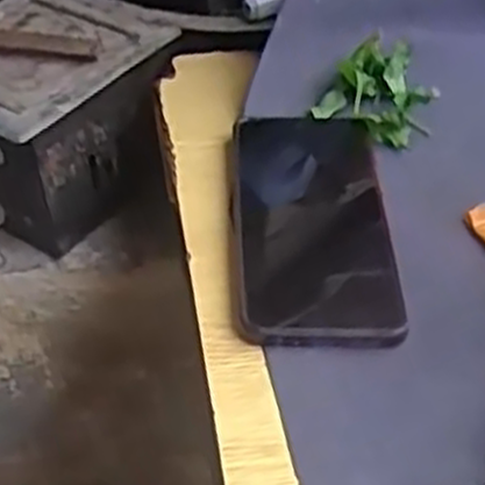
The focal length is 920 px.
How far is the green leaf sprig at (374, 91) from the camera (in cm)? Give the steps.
Edges: (322, 94), (429, 135)
Real size ~ 6.8 cm
Size in pixels = sqrt((429 - 322)**2 + (135 - 94)**2) = 115 px
Depth = focal length * real size / size in pixels = 920 * 6.8 / 115 = 54.4 cm
